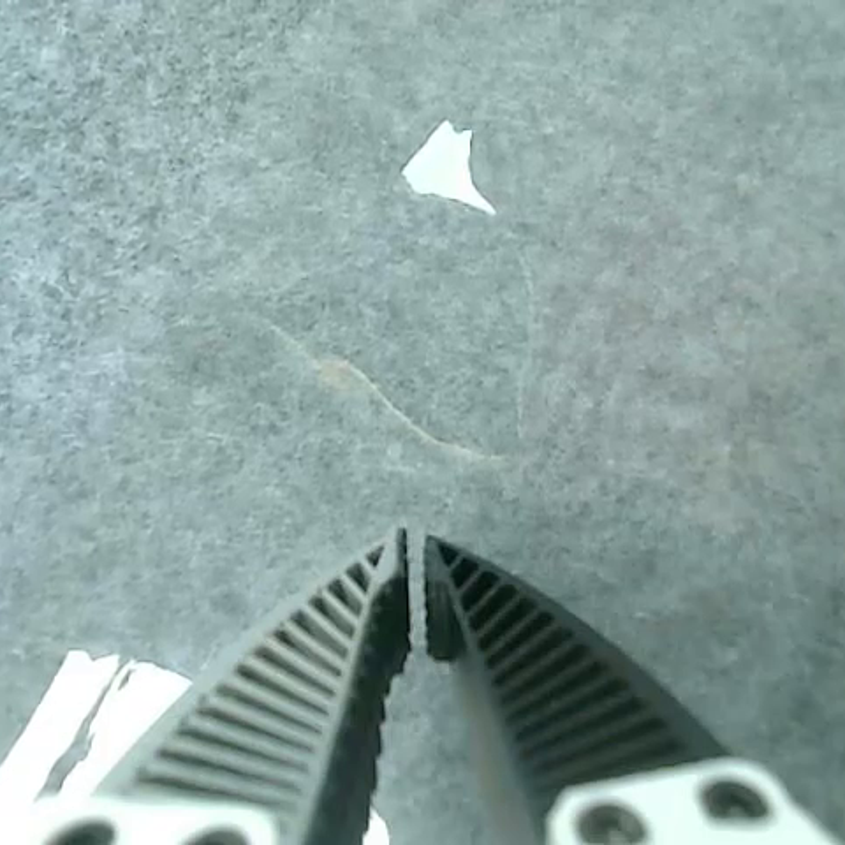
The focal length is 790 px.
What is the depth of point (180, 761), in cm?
8.4
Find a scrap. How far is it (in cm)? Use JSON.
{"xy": [444, 164], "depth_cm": 16.3}
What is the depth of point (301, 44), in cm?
17.0
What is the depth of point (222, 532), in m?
0.147
